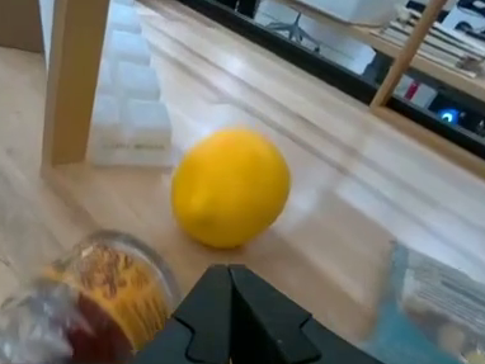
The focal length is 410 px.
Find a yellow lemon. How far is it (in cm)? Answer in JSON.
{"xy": [232, 174], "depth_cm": 17.4}
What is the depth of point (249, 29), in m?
0.556
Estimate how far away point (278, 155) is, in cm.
18.9
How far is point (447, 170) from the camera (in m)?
0.382
